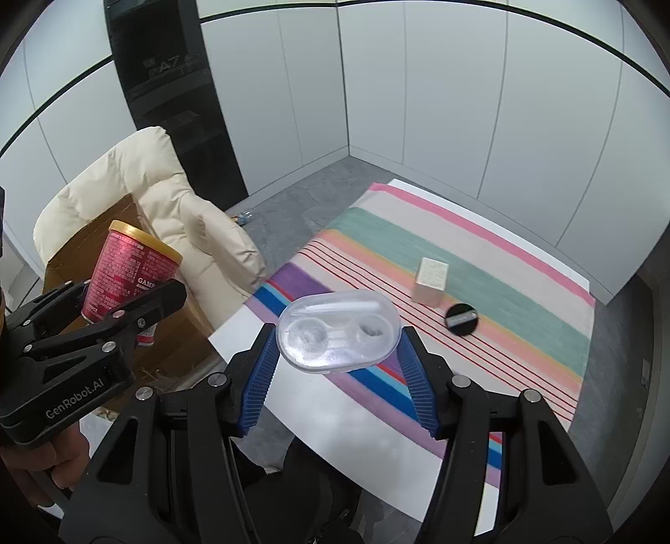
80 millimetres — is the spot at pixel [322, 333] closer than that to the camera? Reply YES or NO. NO
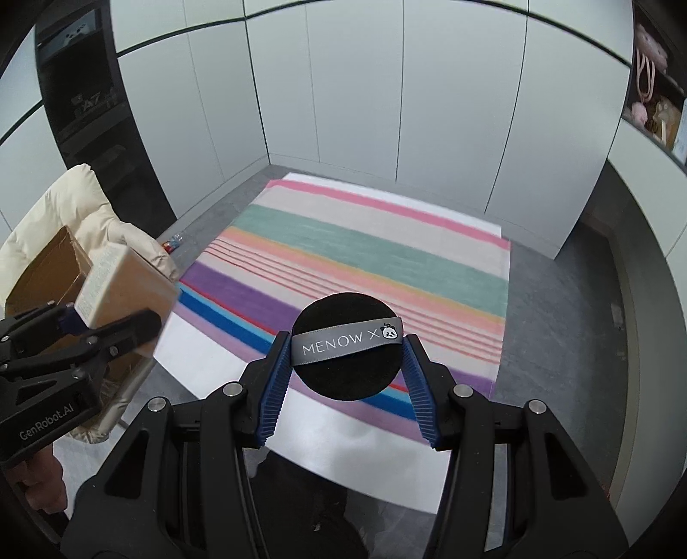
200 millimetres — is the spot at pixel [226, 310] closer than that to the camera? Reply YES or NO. NO
